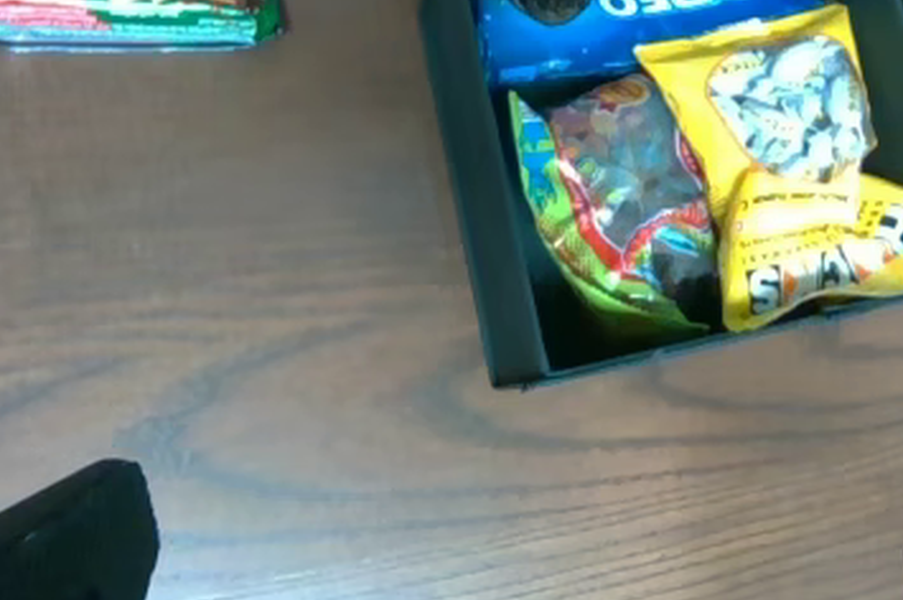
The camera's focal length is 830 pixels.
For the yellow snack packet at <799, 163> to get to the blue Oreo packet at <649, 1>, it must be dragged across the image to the left.
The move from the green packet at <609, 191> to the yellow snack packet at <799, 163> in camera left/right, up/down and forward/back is 0.081 metres to the right, 0.012 metres up and 0.005 metres back.
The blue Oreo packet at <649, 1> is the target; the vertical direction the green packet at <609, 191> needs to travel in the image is up.
